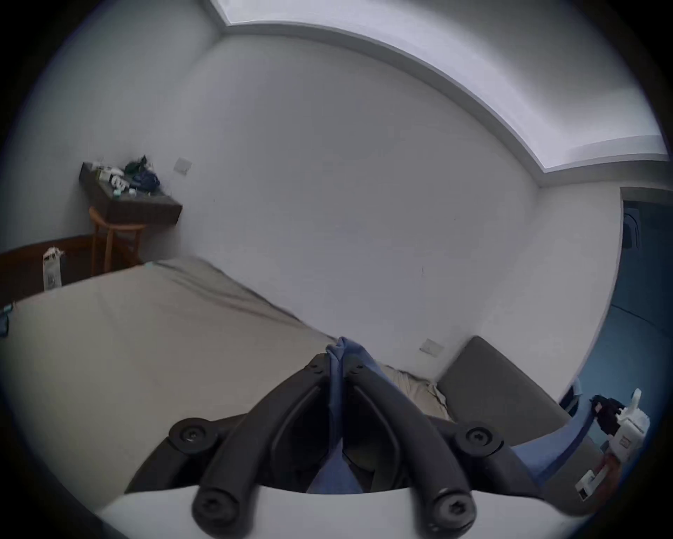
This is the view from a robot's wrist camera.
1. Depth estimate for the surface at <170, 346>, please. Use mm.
505 mm
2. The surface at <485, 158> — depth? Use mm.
984 mm
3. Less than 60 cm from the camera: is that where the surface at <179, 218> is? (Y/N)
N
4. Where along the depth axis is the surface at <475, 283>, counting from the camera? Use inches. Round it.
45 in
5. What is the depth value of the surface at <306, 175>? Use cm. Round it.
106 cm
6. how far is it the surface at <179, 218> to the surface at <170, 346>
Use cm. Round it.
104 cm
